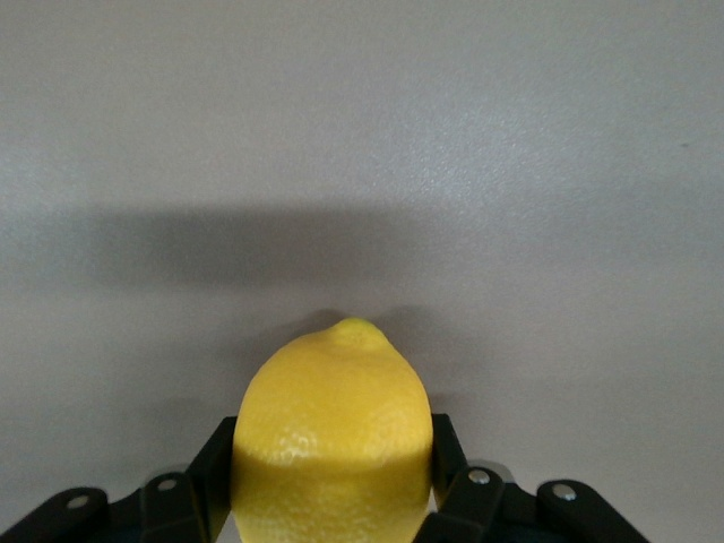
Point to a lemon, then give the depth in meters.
334,406, 0.120 meters
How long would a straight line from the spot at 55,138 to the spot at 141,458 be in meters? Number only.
0.123
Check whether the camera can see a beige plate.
No
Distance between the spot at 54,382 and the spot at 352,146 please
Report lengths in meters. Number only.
0.143
